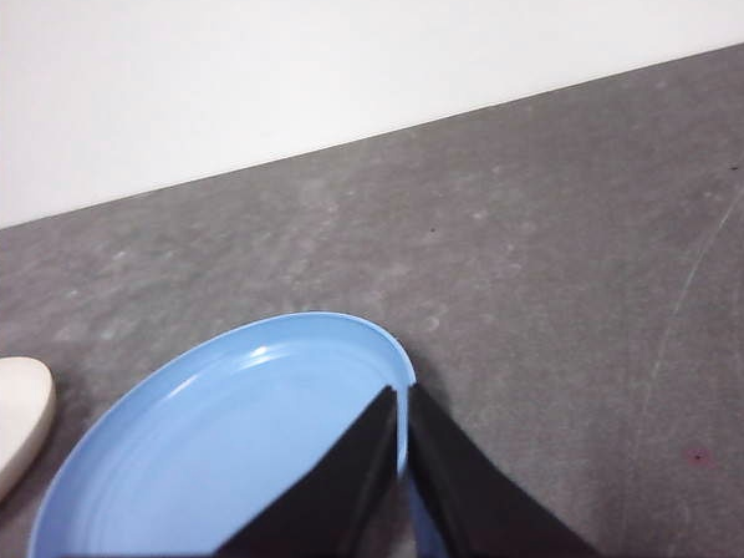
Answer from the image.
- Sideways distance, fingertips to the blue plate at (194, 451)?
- 4.6 in left
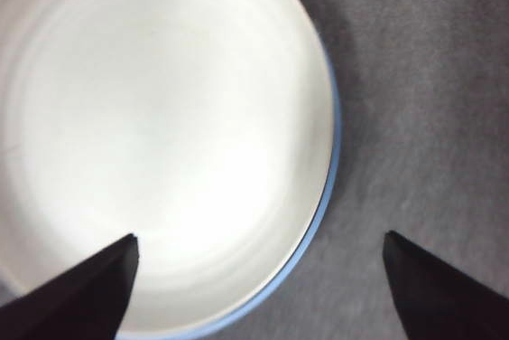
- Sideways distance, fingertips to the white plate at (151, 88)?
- 2.5 in left
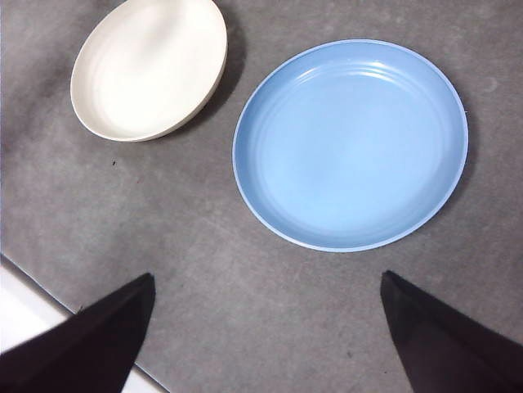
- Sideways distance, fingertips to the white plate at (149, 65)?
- 5.5 in left
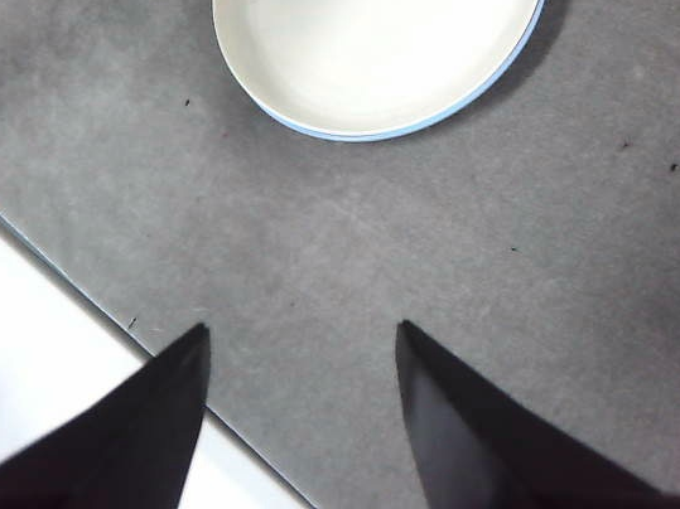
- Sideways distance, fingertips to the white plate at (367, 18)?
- 1.7 in right
